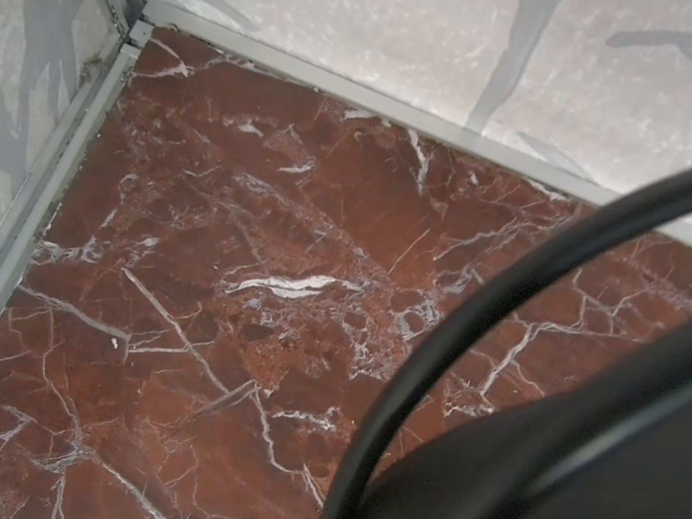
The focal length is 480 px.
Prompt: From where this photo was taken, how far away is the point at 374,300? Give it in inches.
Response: About 17.5in from the camera.

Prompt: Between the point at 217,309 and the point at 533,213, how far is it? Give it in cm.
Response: That's roughly 31.9cm.

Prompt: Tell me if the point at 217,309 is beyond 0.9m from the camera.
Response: No.

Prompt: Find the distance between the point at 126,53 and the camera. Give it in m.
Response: 0.510m from the camera.

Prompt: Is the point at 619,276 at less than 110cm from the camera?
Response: Yes.

